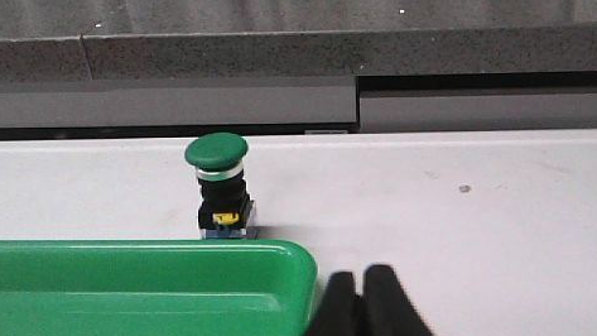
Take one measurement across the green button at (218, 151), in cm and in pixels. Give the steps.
Real size: about 3.6 cm
Edges: (186, 151), (246, 151)
Apparent size = 246 - 186 = 60 px
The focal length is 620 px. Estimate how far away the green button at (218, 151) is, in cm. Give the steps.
Depth = focal length * real size / apparent size = 620 * 3.6 / 60 = 37.2 cm
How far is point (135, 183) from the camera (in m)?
0.495
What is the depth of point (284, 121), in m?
0.562
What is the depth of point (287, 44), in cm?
50.6
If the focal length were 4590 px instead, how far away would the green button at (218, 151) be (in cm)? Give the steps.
Depth = focal length * real size / apparent size = 4590 * 3.6 / 60 = 275.4 cm
